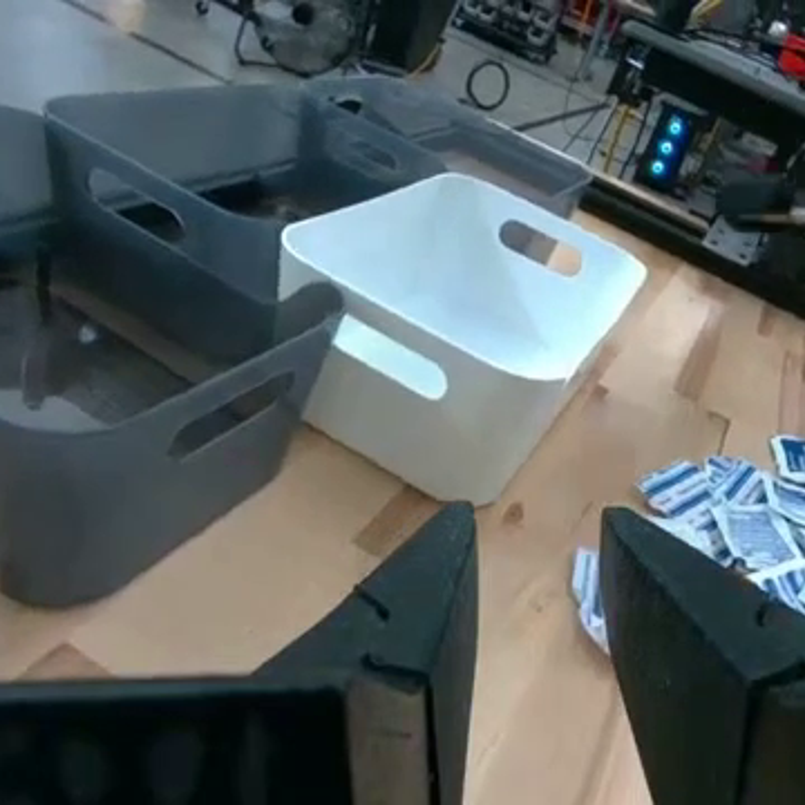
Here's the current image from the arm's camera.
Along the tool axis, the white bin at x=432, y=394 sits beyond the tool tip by 0.190 m.
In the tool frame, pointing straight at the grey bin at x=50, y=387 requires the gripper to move down.
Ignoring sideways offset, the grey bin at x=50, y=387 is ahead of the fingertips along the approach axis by 0.224 m.
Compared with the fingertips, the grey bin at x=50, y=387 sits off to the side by 0.214 m left.
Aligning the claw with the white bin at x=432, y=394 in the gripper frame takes 0.031 m left and 0.045 m down.
